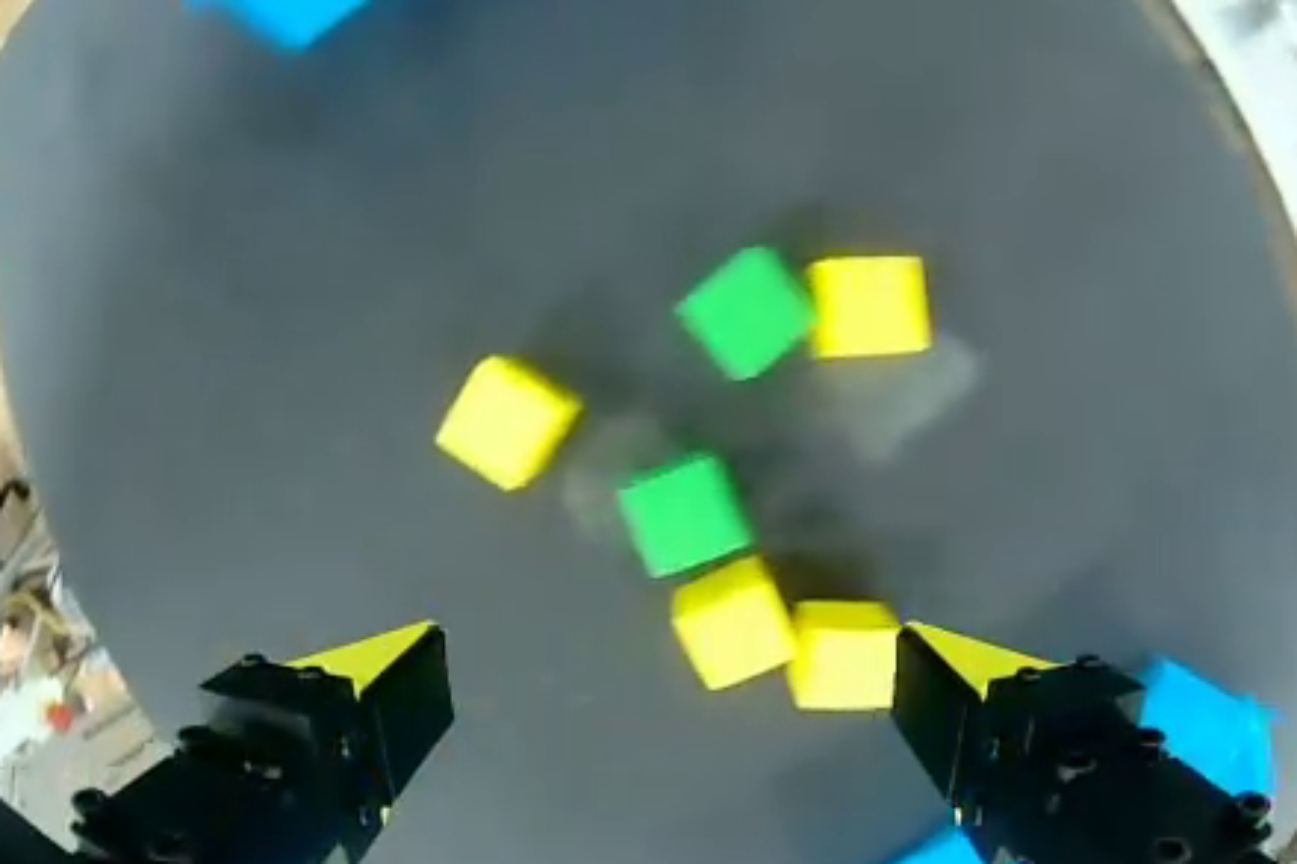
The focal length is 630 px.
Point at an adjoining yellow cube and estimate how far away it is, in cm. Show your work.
Pixel: (868, 302)
Opposite edges: (867, 256), (872, 354)
Size in pixels = sqrt((872 - 867)**2 + (354 - 256)**2) = 98 px
Actual size ~ 2.9 cm
Distance = focal length * actual size / size in pixels = 630 * 2.9 / 98 = 18.6 cm
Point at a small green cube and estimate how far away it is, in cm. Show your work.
Pixel: (750, 311)
Opposite edges: (704, 350), (795, 274)
Size in pixels = sqrt((795 - 704)**2 + (350 - 274)**2) = 119 px
Actual size ~ 3.4 cm
Distance = focal length * actual size / size in pixels = 630 * 3.4 / 119 = 18.0 cm
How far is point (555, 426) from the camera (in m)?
0.184
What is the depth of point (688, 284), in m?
0.207
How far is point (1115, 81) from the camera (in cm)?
19.8
